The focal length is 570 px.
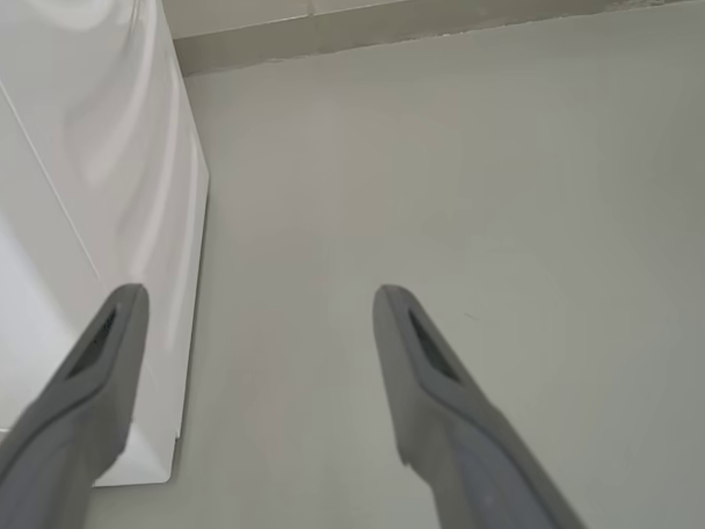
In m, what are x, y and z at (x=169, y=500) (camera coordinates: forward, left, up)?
(0.465, 0.148, -0.194)

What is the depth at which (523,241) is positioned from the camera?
0.632 meters

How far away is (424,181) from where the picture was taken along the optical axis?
706mm

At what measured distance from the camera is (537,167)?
707 millimetres

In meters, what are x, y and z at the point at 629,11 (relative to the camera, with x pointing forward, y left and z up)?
(0.933, -0.429, 0.396)

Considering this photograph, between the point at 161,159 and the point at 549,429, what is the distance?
402 millimetres

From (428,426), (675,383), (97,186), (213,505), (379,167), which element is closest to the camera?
(428,426)

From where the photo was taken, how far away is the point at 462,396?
83mm

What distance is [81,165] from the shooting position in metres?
0.329

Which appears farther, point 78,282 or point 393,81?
point 393,81

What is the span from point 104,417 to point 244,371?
479mm

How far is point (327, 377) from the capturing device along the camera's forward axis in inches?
21.07

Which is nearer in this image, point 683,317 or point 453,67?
point 683,317

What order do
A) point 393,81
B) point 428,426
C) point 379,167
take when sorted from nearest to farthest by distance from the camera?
point 428,426 → point 379,167 → point 393,81

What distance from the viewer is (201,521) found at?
1.488 ft

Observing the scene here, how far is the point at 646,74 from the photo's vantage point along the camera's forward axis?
2.683 ft

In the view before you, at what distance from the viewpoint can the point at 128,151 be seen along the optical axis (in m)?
0.420

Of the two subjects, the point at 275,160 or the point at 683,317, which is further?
the point at 275,160

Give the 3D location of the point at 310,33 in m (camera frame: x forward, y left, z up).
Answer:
(0.940, 0.066, 0.392)

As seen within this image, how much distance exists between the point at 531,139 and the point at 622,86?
0.553ft

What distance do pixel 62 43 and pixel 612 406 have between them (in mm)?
492

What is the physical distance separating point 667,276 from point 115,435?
603 millimetres

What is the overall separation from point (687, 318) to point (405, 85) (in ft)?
1.564
